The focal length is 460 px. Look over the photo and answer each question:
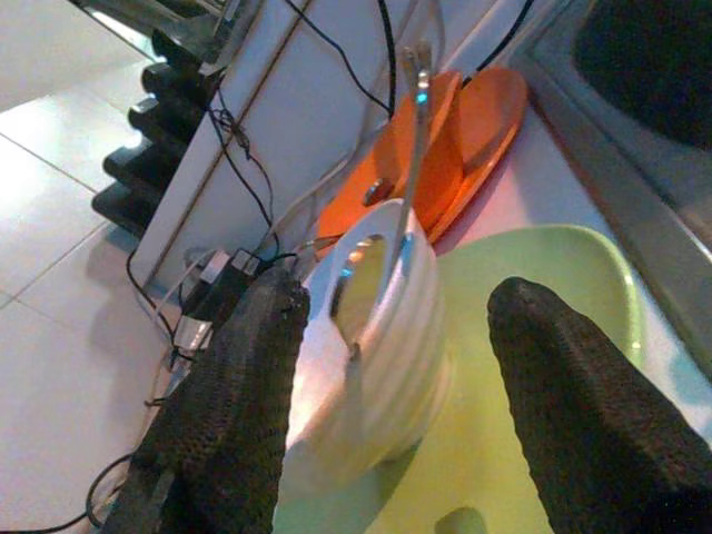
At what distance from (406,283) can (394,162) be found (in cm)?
28.4

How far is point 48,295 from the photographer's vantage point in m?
0.67

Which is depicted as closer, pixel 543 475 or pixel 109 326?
pixel 543 475

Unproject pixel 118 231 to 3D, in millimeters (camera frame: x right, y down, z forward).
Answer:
(-445, -65, 816)

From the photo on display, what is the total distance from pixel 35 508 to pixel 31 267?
0.35m

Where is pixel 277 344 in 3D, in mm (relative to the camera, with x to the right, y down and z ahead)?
(-15, 14, 81)

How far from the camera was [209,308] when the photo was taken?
2.018 ft

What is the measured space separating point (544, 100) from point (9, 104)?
1.00 m

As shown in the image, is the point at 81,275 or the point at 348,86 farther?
the point at 81,275

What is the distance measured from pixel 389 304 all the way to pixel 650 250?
9.4cm

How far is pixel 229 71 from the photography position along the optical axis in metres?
0.51

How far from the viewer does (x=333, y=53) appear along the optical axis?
0.49 metres

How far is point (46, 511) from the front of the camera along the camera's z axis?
519mm

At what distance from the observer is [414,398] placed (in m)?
0.17

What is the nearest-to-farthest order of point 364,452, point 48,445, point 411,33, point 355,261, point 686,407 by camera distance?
point 686,407
point 364,452
point 355,261
point 411,33
point 48,445

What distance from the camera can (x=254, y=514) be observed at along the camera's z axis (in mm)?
66

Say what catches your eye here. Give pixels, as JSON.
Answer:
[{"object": "spoon", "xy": [419, 130]}]

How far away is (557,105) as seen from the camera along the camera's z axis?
298 mm
